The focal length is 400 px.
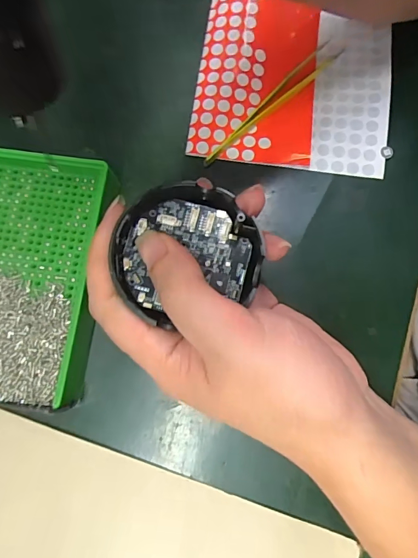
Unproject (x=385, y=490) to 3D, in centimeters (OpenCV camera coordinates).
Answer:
(7.2, 8.6, 16.2)

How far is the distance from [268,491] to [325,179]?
7.45 inches

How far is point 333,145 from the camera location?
10.15 inches

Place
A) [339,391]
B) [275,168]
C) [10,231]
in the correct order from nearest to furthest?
[339,391] → [10,231] → [275,168]

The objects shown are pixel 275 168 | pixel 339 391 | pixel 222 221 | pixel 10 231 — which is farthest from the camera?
pixel 275 168

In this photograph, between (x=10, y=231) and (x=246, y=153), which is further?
(x=246, y=153)

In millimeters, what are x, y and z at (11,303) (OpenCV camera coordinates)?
(-108, 13, 218)

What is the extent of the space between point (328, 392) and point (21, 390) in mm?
152

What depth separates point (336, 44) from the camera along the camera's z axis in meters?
0.270

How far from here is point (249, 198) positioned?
0.197m

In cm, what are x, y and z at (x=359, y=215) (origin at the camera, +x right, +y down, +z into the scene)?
(9.5, -4.0, 25.0)

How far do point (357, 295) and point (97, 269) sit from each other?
0.152 meters

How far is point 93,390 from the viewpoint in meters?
0.235

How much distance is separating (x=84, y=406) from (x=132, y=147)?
0.164 meters

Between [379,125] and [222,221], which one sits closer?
[222,221]

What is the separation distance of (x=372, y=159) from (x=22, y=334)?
0.235 metres

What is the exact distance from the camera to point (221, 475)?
0.728 feet

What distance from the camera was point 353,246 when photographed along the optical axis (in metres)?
0.245

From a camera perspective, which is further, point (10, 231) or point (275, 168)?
point (275, 168)

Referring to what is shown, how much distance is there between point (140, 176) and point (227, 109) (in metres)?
0.071

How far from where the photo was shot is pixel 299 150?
0.263m

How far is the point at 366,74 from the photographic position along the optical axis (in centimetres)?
26.7

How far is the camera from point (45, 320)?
21.5 centimetres
